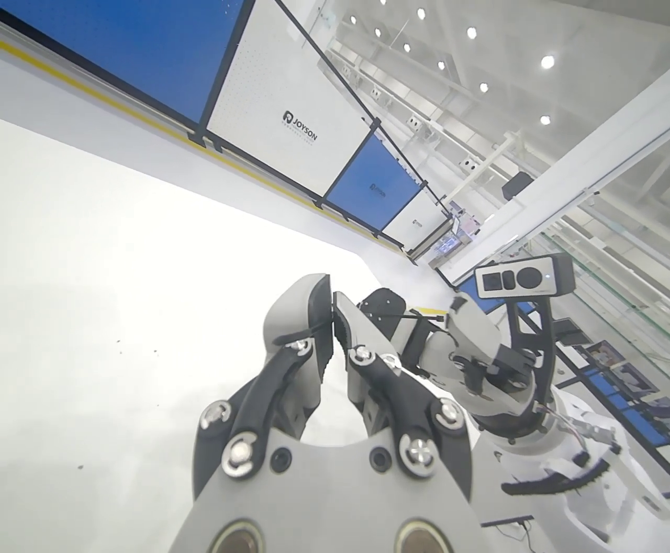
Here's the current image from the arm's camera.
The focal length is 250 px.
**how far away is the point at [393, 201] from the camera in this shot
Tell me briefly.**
298 cm.

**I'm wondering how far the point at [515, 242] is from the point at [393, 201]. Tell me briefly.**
Just about 163 cm.

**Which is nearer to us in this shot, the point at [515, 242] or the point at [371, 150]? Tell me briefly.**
Pretty sure it's the point at [371, 150].

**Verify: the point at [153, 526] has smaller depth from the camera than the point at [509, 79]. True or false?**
true

